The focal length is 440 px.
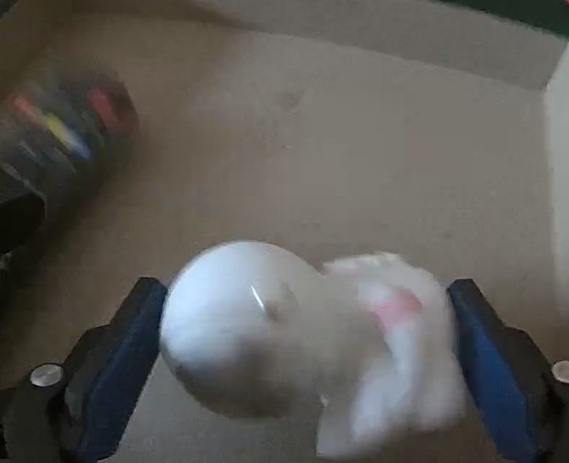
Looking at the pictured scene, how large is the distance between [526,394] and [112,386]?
7.7 cm

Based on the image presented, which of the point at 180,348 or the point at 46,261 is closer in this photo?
the point at 180,348

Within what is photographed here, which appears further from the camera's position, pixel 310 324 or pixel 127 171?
pixel 127 171

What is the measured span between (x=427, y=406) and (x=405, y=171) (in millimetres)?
100

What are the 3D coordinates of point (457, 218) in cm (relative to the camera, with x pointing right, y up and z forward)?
(6.3, 0.4, 15.5)

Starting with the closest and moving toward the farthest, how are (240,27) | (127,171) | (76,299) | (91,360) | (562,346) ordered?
(91,360) → (562,346) → (76,299) → (127,171) → (240,27)

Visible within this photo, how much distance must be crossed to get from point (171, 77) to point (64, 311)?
0.370ft

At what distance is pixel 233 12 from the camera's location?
0.19 m

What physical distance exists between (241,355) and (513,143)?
146 mm

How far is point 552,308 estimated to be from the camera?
13.4 centimetres

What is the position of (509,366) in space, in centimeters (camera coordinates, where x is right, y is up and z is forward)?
(4.3, -2.8, 7.6)

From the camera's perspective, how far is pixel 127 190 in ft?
0.54

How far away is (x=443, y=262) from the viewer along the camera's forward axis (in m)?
0.15

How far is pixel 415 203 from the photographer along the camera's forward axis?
0.16 meters

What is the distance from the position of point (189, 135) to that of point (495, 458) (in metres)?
0.16

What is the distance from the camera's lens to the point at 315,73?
189mm

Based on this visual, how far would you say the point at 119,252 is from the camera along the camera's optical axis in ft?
0.50

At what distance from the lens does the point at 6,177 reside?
0.470 feet

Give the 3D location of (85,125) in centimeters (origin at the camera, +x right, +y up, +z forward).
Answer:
(-7.5, 3.8, 15.1)

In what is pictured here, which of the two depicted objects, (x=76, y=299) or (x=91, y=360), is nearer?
(x=91, y=360)

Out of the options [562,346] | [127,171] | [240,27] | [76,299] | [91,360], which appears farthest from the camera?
[240,27]

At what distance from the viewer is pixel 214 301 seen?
0.299 feet

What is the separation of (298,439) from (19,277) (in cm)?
11.5
